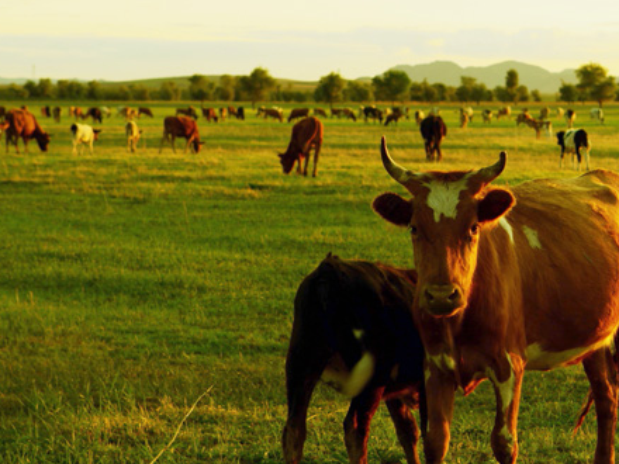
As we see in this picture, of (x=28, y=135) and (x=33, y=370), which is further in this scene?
(x=28, y=135)

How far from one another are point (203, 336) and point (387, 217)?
5035mm

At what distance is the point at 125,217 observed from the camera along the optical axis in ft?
56.8

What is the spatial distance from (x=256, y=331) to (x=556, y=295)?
5.10 metres

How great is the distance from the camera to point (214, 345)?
9073mm

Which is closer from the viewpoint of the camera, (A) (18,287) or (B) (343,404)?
(B) (343,404)

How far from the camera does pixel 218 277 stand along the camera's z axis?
1202cm

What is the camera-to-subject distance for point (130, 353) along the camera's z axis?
8743mm

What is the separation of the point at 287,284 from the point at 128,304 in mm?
2167

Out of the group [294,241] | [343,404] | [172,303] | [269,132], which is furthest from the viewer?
[269,132]

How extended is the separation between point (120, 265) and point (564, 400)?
7.68 meters

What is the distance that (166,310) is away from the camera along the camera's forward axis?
10482 millimetres

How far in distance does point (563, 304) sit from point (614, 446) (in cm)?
137

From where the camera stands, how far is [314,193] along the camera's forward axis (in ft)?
67.3

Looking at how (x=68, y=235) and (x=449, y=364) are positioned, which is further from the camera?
(x=68, y=235)

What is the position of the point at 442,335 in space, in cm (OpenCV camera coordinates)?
(73, 57, 453)

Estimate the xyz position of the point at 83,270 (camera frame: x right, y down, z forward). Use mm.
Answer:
(-3327, 573, 12461)

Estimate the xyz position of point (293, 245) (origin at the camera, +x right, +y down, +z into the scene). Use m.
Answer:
(-0.27, 0.23, 14.15)

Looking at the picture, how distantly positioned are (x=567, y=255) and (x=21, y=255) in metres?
10.7

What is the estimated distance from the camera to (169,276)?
1207 centimetres

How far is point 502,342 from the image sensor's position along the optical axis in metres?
4.56

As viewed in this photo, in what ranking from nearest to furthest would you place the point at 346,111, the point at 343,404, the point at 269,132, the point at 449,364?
1. the point at 449,364
2. the point at 343,404
3. the point at 269,132
4. the point at 346,111

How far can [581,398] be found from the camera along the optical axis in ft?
24.0
